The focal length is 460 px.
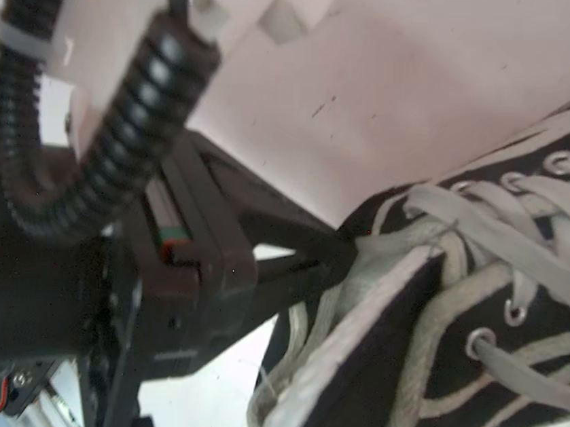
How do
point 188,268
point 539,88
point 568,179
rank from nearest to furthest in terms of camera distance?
point 188,268 < point 568,179 < point 539,88

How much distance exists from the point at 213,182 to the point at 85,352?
5.7 cm

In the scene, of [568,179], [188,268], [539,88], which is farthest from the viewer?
[539,88]

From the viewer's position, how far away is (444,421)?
16.0 centimetres

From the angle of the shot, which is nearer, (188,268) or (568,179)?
(188,268)

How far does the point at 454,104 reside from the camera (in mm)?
246

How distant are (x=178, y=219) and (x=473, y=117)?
0.616 feet

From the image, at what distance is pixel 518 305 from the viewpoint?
15.5 cm

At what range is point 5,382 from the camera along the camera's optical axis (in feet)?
1.049

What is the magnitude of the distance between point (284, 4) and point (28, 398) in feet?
1.069

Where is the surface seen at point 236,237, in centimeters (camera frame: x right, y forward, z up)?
(-1.2, 11.2, -0.6)

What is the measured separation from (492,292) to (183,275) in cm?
10.8

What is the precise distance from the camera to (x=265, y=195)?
0.514 ft

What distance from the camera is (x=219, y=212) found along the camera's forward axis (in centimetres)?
11.8

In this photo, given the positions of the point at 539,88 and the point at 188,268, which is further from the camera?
the point at 539,88

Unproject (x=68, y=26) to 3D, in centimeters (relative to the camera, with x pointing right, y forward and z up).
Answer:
(-4.2, 8.8, 3.3)

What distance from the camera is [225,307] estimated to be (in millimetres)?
108

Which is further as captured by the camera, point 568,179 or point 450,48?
point 450,48

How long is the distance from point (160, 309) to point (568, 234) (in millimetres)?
139

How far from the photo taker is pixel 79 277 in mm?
114

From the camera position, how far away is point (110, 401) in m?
0.110

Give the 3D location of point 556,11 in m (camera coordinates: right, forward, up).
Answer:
(0.135, 0.234, 0.094)

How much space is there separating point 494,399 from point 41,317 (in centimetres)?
15.2
